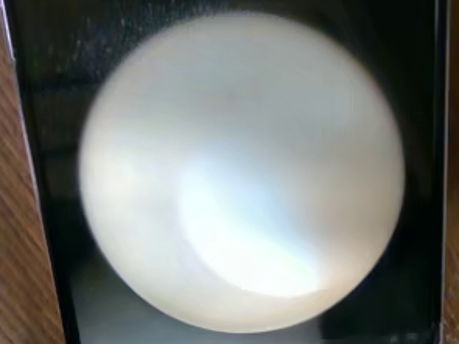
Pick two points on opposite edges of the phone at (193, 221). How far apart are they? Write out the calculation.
True span ≈ 7.4 cm
Opposite edges: (42, 221), (444, 221)
Span in the image = 444 - 42 = 402 px
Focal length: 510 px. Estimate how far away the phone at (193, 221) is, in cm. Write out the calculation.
Distance = focal length · true span / span in the image = 510 · 7.4 / 402 = 9.4 cm
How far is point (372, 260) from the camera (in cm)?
9.3
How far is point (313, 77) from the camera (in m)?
0.09
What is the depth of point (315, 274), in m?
0.09
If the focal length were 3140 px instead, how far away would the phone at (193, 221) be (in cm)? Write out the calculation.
Distance = focal length · true span / span in the image = 3140 · 7.4 / 402 = 57.8 cm
